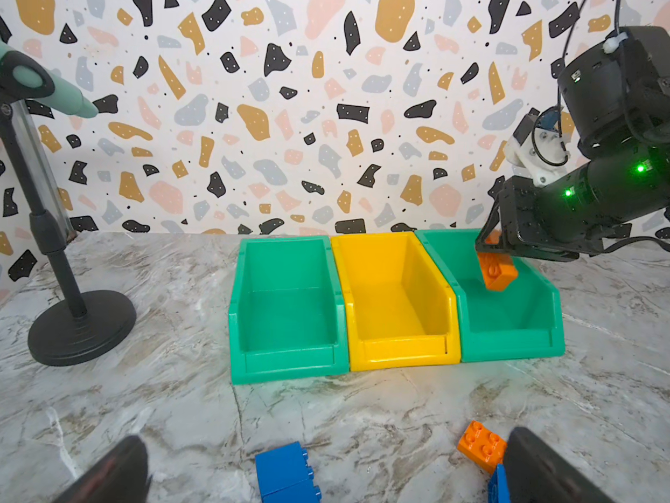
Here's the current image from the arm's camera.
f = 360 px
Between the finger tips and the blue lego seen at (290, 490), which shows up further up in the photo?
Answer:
The finger tips
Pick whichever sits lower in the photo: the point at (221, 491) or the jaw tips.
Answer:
The point at (221, 491)
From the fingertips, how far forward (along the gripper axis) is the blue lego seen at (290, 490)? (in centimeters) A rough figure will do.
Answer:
10 cm
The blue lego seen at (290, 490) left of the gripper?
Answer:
Yep
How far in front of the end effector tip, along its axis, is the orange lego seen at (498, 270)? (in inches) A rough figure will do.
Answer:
12 in
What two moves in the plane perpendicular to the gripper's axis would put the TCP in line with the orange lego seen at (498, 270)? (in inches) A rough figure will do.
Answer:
Right: 8 in, down: 5 in
